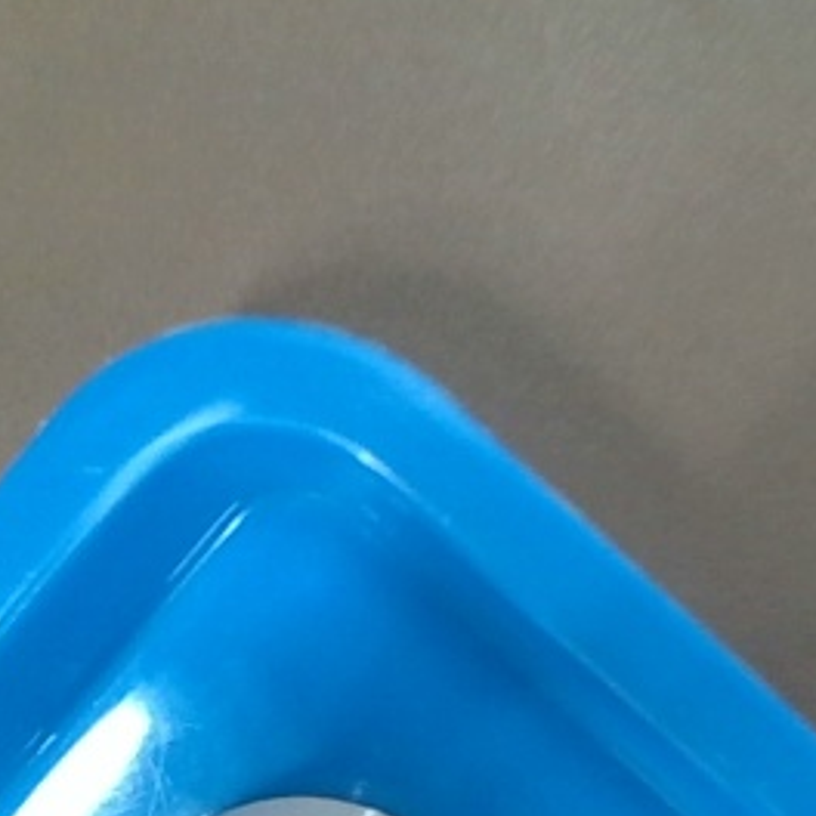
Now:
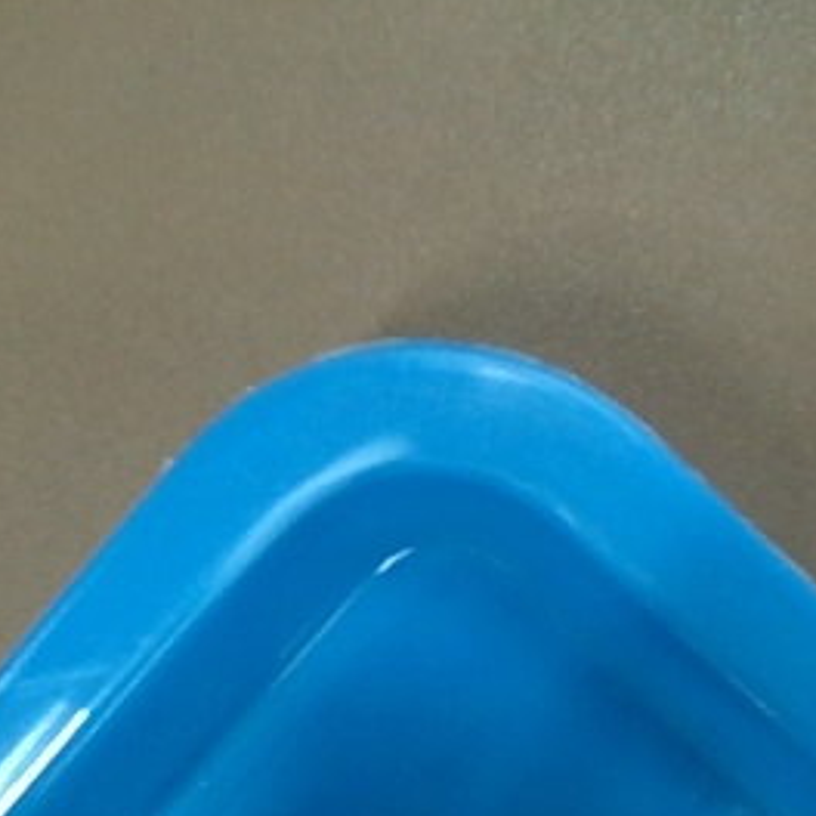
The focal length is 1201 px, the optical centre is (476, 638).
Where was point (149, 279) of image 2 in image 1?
[37, 262]
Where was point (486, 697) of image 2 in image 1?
[338, 626]
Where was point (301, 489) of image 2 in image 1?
[152, 447]
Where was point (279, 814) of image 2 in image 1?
[162, 730]
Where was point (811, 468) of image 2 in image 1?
[617, 425]
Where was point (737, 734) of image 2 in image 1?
[541, 654]
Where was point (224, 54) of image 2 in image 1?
[96, 61]
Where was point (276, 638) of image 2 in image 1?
[150, 575]
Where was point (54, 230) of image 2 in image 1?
out of view
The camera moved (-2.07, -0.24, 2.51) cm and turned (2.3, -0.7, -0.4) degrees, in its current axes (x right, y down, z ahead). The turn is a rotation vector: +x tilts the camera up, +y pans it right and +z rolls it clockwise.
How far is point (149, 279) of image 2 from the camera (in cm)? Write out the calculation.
In image 1: (37, 262)
Lens distortion: small
Corrected for the turn = (37, 262) rotated by (-2.3, 0.7, 0.4) degrees = (61, 313)
Disparity in x = 61 - 149 = -88 px
Pixels from centre = 61 - 476 = -415 px
Depth = (focal length · move right - pixels from centre · move ahead) / disparity = (1201 · (-2.07) - (-415) · 2.51) / (-88) = (-2486.07 - (-1041.65)) / (-88) = -1444.42 / (-88) = 16.4 cm
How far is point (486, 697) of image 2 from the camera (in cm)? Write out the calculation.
In image 1: (338, 626)
Lens distortion: small
Corrected for the turn = (338, 626) rotated by (-2.3, 0.7, 0.4) degrees = (353, 673)
Disparity in x = 353 - 486 = -133 px
Pixels from centre = 353 - 476 = -123 px
Depth = (focal length · move right - pixels from centre · move ahead) / disparity = (1201 · (-2.07) - (-123) · 2.51) / (-133) = (-2486.07 - (-308.73)) / (-133) = -2177.34 / (-133) = 16.4 cm
